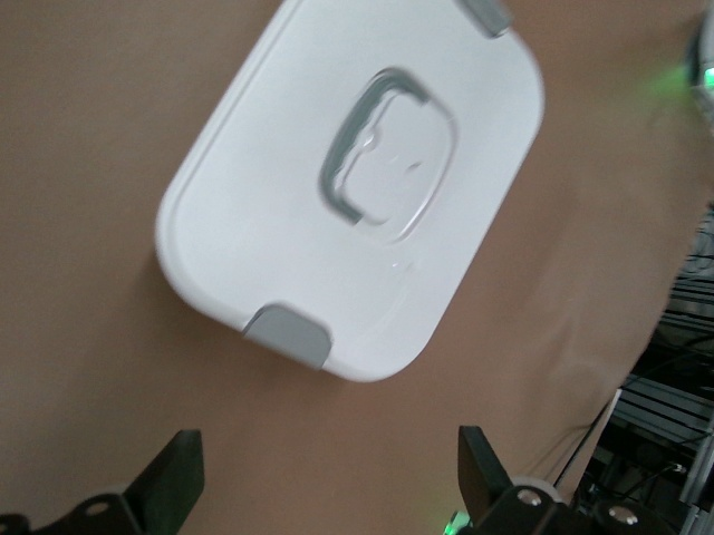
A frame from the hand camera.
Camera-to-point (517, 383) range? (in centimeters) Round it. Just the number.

65

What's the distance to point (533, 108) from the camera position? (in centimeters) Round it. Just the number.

39

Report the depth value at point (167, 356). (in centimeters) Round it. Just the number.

42

